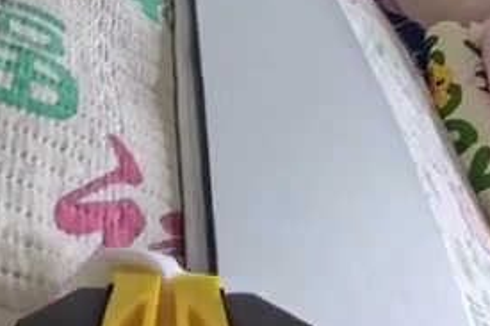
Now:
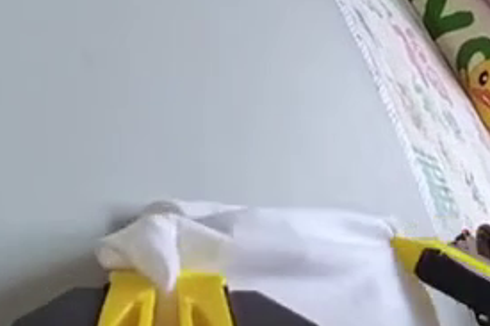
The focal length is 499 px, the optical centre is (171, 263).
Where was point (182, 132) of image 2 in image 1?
[343, 275]
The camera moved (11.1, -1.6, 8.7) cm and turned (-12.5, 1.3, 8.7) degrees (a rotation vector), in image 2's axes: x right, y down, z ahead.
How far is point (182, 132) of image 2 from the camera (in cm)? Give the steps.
Same point in image 1: (343, 275)
Lens distortion: too large to triangulate
Depth by eye ≈ 27.6 cm
